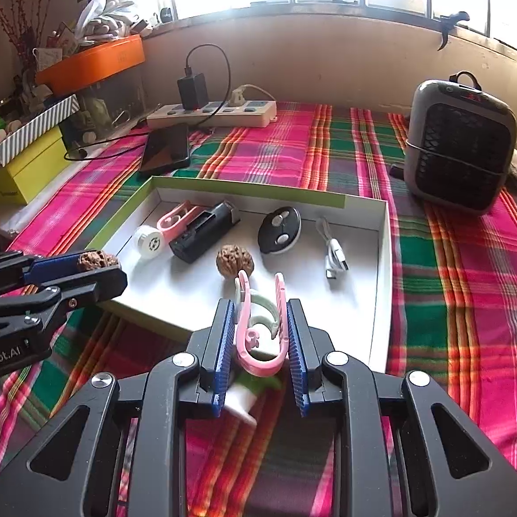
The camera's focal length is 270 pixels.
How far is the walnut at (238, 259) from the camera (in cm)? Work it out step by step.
Actual span ~ 2.6 cm
Edge pixels: (216, 264), (252, 257)
Apparent span = sqrt((252 - 216)**2 + (264 - 257)**2) = 37 px
Depth = focal length * actual span / apparent span = 270 * 2.6 / 37 = 19.0 cm
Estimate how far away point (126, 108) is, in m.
0.53
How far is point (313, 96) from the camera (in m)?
0.49
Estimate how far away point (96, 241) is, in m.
0.21
